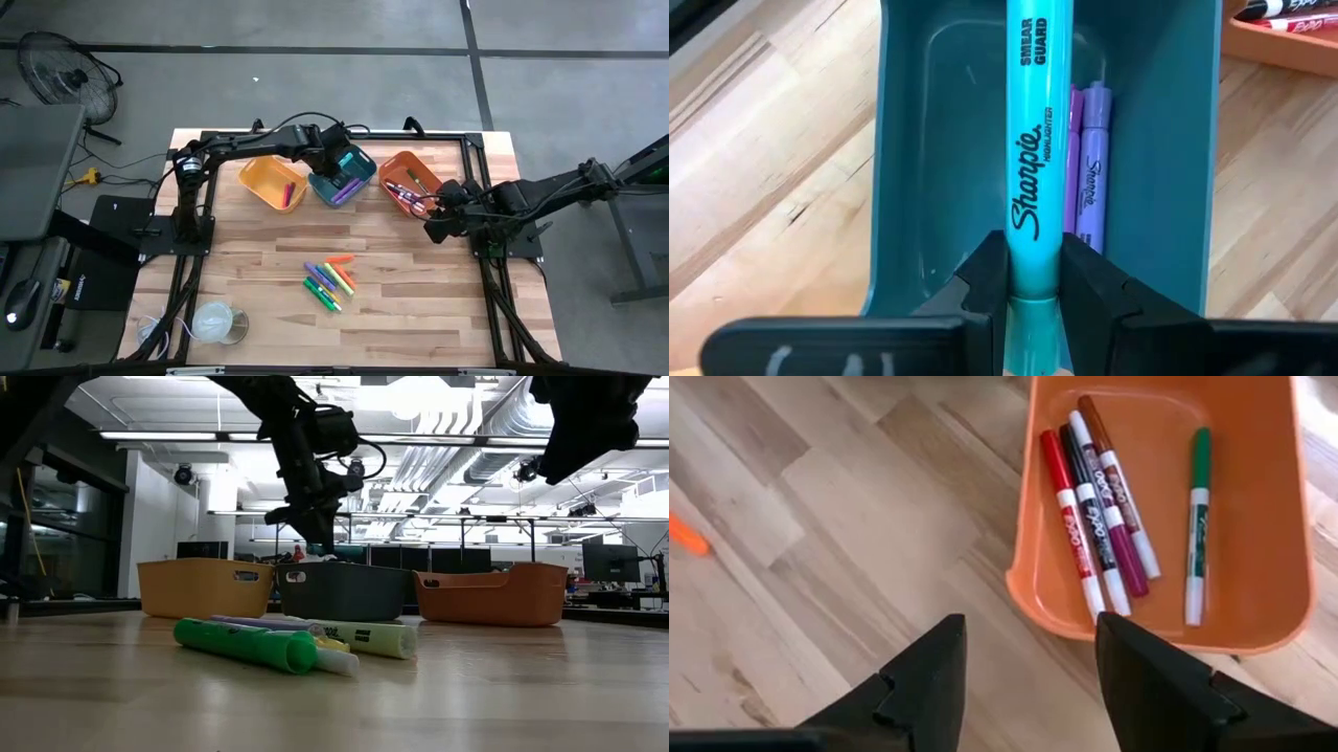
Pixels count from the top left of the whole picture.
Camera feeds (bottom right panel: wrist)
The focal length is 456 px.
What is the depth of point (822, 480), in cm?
32.1
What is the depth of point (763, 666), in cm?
28.5
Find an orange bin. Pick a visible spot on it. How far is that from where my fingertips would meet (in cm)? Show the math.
Where the fingertips would meet: at (1036, 630), depth ≈ 10.9 cm
Orange bin: at (1168, 603), depth ≈ 28.1 cm
Forward = object depth − fingertip depth = 28.1 − 10.9 = 17.2 cm
Right of the fingertips ≈ 9.8 cm
Down from the fingertips ≈ 1.3 cm
Total distance = √(forward² + right² + down²) = √(17.2² + 9.8² + 1.3²) = 19.8 cm
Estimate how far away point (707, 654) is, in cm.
28.8
